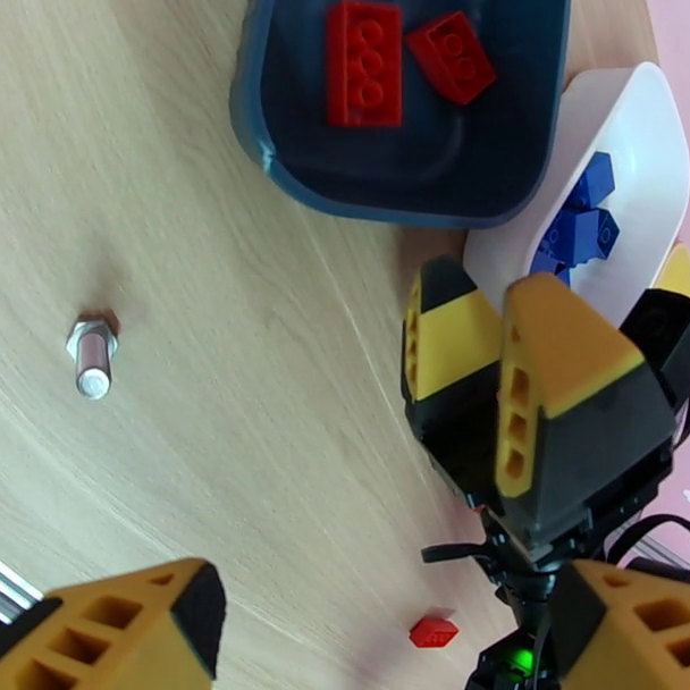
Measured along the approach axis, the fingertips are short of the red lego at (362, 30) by 7 in.
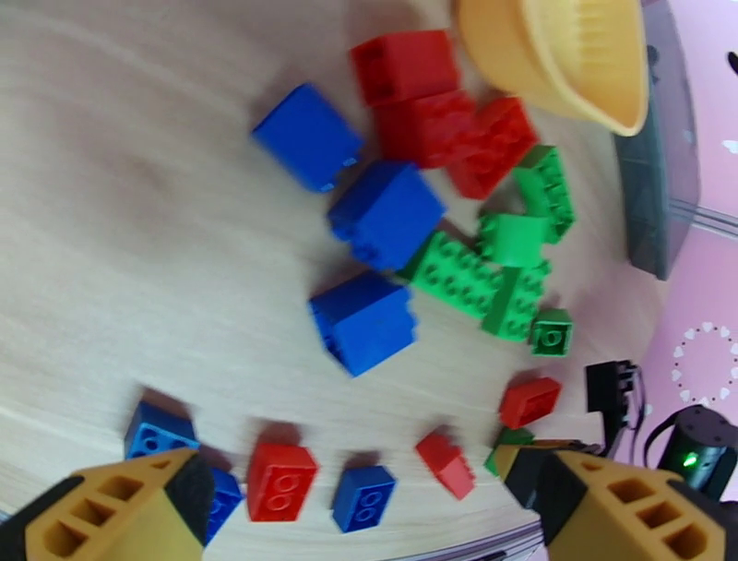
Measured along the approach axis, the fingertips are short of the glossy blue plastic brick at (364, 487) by 3 in.
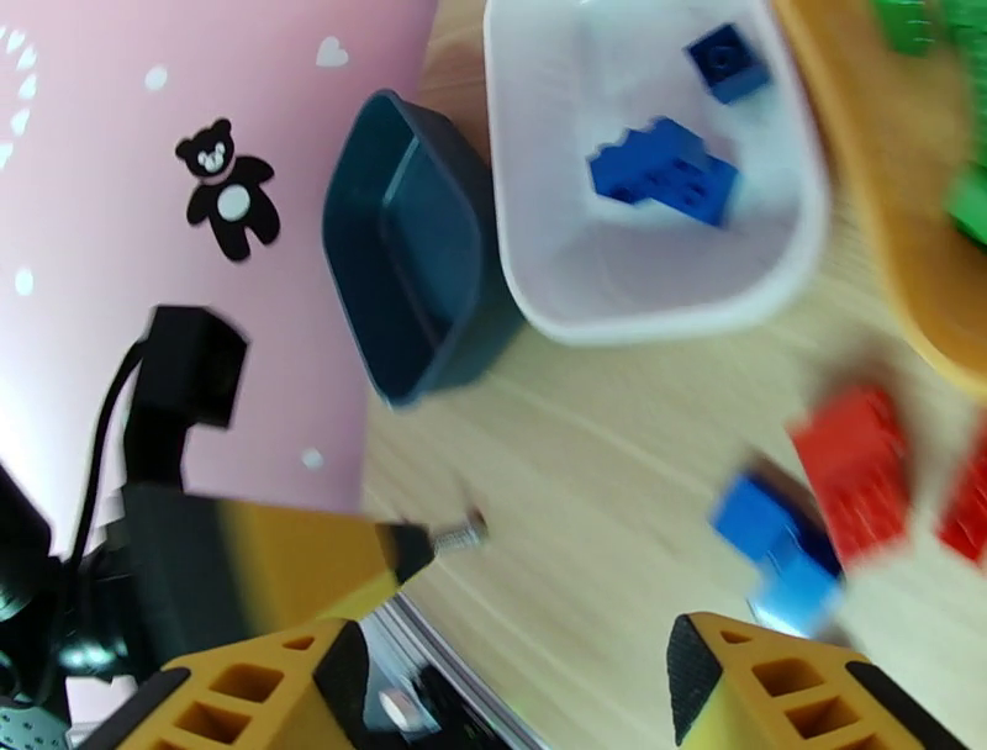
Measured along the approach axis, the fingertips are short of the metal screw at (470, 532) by 9 in.
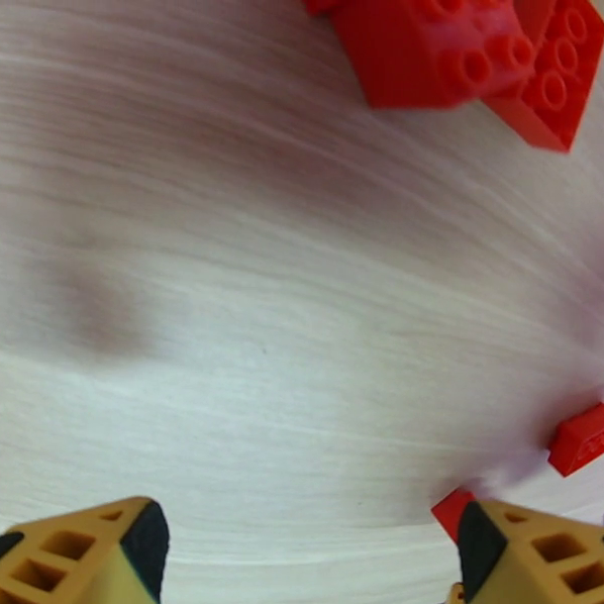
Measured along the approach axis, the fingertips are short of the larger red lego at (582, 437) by 3 in.
